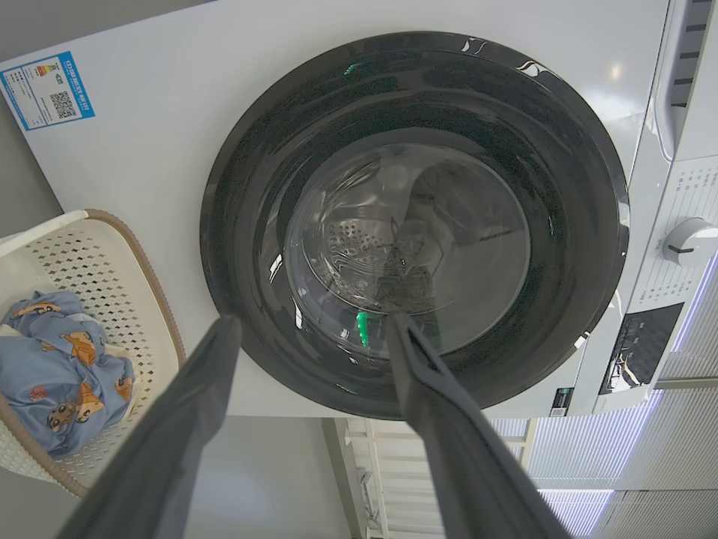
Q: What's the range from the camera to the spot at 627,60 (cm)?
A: 32.1 cm
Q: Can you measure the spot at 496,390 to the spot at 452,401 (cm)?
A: 45.6 cm
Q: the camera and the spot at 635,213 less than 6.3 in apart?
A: no
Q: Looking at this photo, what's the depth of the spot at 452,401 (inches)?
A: 3.2 in
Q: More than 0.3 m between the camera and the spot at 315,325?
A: yes
